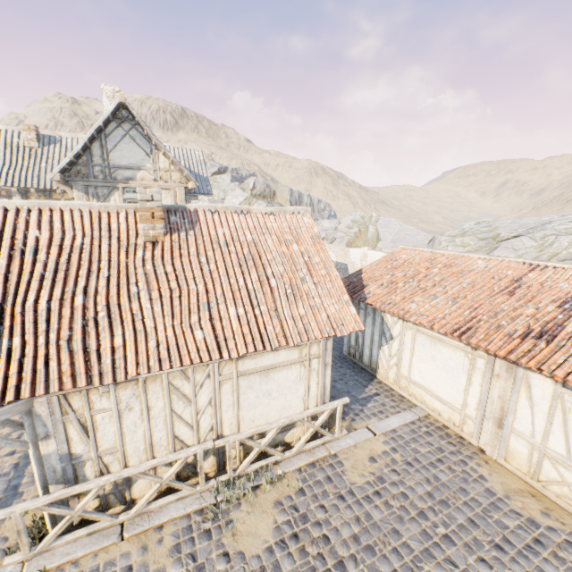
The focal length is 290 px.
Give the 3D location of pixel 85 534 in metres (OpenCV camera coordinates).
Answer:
(-3.62, 4.49, 5.16)

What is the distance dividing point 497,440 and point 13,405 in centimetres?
987

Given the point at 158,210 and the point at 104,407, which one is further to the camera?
the point at 158,210

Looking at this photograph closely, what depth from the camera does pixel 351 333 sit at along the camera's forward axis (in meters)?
11.8

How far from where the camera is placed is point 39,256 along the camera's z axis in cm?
578

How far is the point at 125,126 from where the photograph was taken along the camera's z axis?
11281mm

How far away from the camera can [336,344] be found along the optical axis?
1335 centimetres

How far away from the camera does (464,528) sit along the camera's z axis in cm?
548

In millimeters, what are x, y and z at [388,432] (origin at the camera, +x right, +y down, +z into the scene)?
(2837, 4052, 7930)

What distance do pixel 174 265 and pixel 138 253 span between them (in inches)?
32.6

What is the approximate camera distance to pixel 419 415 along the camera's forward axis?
336 inches

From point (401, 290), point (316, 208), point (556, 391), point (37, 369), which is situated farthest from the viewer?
point (316, 208)

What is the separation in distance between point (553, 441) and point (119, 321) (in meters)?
9.17

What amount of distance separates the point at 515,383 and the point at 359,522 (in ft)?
14.9

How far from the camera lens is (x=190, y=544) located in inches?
204

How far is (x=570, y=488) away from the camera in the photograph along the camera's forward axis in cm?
575

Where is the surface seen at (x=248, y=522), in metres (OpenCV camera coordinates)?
(-0.74, 4.59, 5.56)

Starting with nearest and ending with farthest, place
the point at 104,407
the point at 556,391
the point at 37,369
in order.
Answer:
the point at 37,369 < the point at 104,407 < the point at 556,391

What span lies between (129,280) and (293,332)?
3.77 m

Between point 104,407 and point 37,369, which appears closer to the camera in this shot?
point 37,369

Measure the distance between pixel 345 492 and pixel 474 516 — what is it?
99.3 inches

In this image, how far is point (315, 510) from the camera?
579 cm

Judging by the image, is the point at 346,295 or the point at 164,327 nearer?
the point at 164,327
